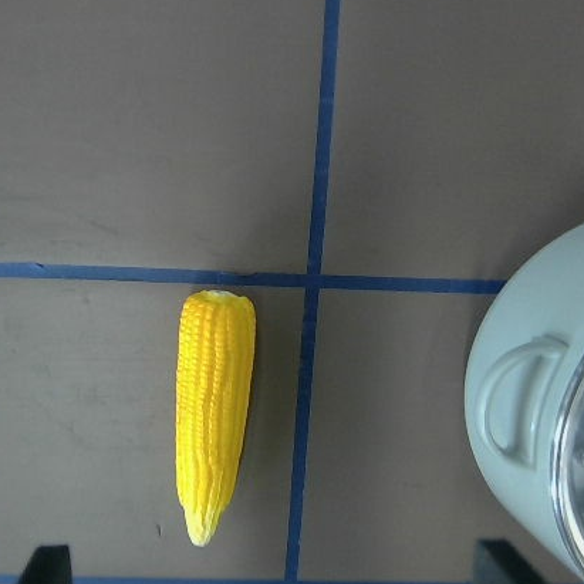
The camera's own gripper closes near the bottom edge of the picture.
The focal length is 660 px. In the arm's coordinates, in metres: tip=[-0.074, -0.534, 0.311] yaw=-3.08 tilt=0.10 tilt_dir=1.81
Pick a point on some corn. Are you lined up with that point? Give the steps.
Corn: pixel (216, 318)
Spot straight below the gripper: (227, 327)
Offset right in the picture ≈ -0.007 m
Offset up in the picture ≈ 0.005 m
Picture right, in the arm's axes = (cos(yaw), sin(yaw)) = (cos(-3.08), sin(-3.08)) = (-0.998, -0.062)
Picture up, in the arm's axes = (-sin(yaw), cos(yaw)) = (0.062, -0.998)
Move = offset right × picture right + offset up × picture up = -0.007 × (-0.998, -0.062) + 0.005 × (0.062, -0.998) = (0.007, -0.005) m
New position = tip + move = (-0.074, -0.534) + (0.007, -0.005) = (-0.067, -0.539) m
Length of the move = √(0.007² + (-0.005)²) = 0.009 m
Lined up (within 0.02 m)? 0.009 < 0.02, so yes
